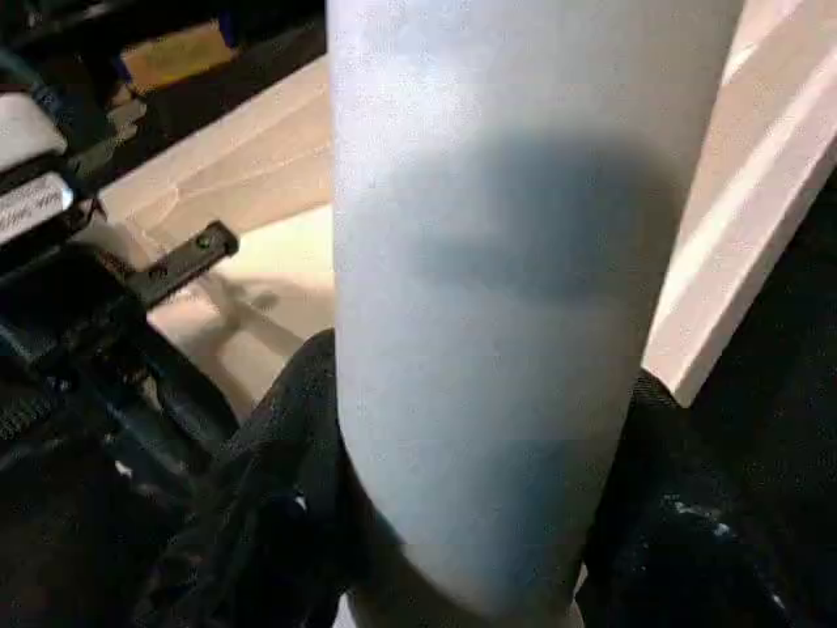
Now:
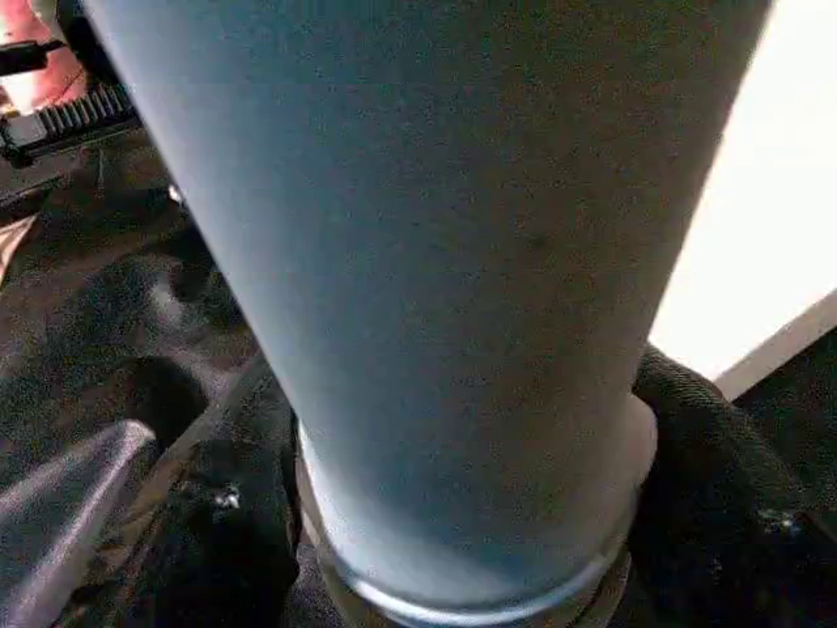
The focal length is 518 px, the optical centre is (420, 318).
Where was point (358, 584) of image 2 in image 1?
out of view
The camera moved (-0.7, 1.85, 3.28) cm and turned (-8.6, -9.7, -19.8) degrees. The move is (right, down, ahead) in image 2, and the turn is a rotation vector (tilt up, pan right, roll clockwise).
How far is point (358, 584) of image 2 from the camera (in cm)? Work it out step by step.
In image 1: out of view, so can't triangulate
Depth ≈ 7.8 cm
